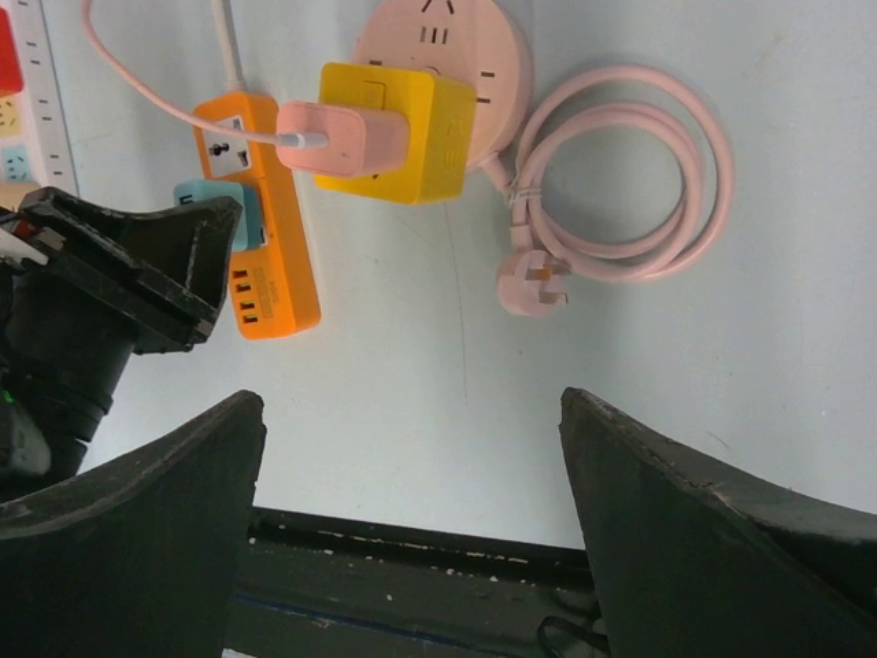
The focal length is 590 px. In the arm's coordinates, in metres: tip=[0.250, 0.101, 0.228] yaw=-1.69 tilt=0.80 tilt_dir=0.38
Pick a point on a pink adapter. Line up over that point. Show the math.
Pink adapter: at (335, 133)
Spot straight below the gripper: (565, 299)
Error right in the picture ≈ -0.073 m
Error up in the picture ≈ 0.077 m
Picture right, in the arm's axes = (cos(yaw), sin(yaw)) = (cos(-1.69), sin(-1.69)) = (-0.119, -0.993)
Picture up, in the arm's axes = (-sin(yaw), cos(yaw)) = (0.993, -0.119)
Move = error right × picture right + error up × picture up = -0.073 × (-0.119, -0.993) + 0.077 × (0.993, -0.119) = (0.085, 0.063) m
Goal = tip + move = (0.250, 0.101) + (0.085, 0.063) = (0.335, 0.164) m
Length of the move = √(0.085² + 0.063²) = 0.106 m
Lined up to begin with (within 0.02 m)? 0.106 ≥ 0.02, so no
